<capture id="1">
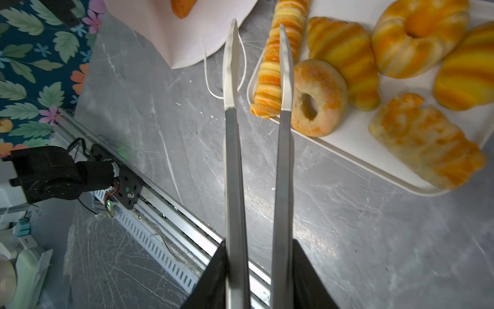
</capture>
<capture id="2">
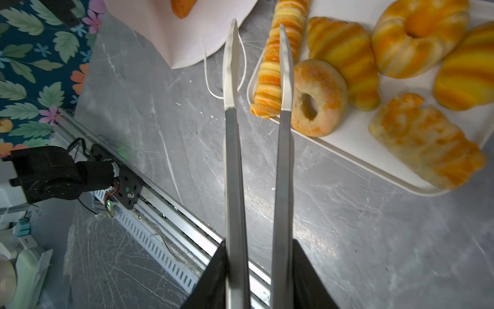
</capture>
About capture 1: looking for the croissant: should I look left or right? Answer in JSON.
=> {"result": "right"}
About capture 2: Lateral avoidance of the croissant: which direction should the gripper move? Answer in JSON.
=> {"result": "left"}
